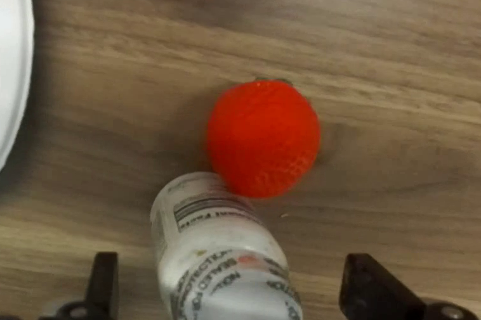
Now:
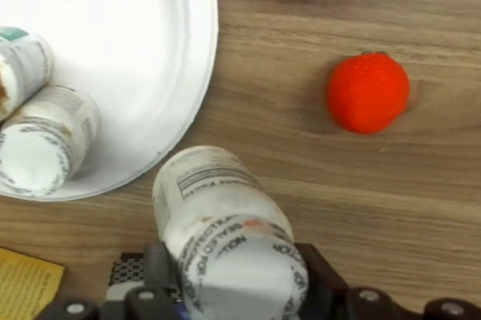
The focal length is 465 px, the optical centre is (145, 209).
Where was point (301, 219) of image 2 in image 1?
hidden
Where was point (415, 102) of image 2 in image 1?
[329, 152]
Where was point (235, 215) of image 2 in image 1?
moved
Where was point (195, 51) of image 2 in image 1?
[0, 55]
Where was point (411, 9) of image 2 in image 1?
[324, 23]
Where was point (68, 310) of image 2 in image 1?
on the gripper
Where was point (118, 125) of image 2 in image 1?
out of view
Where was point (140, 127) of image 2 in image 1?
out of view
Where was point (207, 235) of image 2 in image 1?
moved
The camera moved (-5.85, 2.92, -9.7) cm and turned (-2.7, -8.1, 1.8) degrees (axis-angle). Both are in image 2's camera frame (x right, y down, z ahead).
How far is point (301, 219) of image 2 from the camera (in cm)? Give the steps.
Match in image 1: hidden, so can't triangulate
Estimated depth ≈ 33.5 cm
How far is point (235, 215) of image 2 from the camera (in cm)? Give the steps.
Match in image 1: it moved, so can't triangulate
Estimated depth ≈ 14.9 cm
